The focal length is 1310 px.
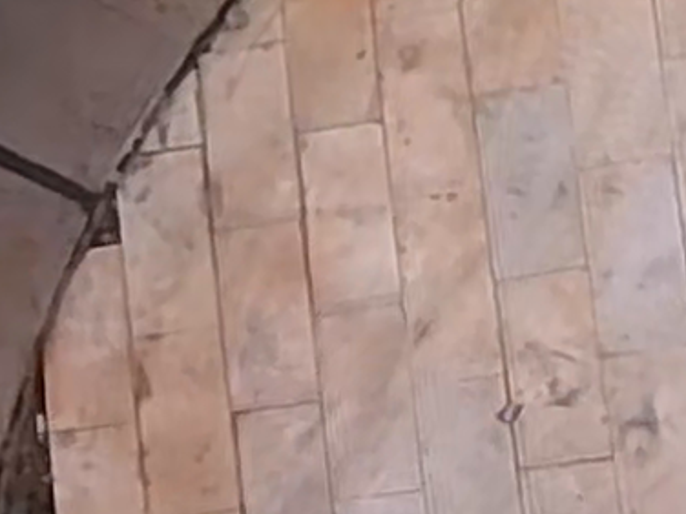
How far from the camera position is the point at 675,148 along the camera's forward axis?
1366 millimetres

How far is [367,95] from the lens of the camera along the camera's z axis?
58.25 inches

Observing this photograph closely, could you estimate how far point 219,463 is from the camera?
57.60 inches

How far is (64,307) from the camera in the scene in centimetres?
151.8

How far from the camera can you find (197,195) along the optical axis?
1513 millimetres

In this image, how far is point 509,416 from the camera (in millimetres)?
1365

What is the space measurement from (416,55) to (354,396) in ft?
1.245

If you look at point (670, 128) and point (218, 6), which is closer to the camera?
point (670, 128)

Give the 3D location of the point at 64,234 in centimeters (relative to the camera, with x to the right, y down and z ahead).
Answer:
(-30.3, -2.2, 152.7)

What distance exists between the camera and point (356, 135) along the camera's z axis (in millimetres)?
1477

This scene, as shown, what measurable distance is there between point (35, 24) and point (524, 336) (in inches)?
25.68

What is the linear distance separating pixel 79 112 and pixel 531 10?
516 millimetres

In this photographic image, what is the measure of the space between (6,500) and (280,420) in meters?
0.323

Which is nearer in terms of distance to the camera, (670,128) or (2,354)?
(670,128)

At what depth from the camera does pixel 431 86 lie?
1.460 meters

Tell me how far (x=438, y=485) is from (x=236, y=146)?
442 mm

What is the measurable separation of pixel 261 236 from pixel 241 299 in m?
0.074

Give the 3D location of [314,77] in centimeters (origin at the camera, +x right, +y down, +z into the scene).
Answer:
(-2.8, -19.6, 149.9)

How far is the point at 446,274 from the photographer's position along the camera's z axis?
1.417 meters

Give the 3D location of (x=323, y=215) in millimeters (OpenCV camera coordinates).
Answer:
(-19, -44, 1475)
